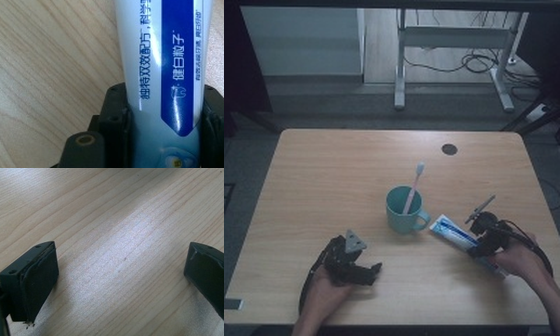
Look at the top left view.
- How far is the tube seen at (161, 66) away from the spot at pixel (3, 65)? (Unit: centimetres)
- The distance from the tube seen at (161, 66) to the spot at pixel (3, 65) is 8.7 centimetres.
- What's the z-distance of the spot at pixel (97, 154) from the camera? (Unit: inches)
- From where the picture was taken, the spot at pixel (97, 154) is about 2.5 inches away.
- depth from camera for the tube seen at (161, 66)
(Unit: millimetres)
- The distance from the camera to the tube seen at (161, 66) is 73 millimetres.
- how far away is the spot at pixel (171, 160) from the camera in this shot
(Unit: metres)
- The distance from the camera to the spot at pixel (171, 160) is 0.073 metres.
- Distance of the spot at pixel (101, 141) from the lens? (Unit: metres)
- The spot at pixel (101, 141) sits 0.068 metres from the camera.
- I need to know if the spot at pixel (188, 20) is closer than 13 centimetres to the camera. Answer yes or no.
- Yes
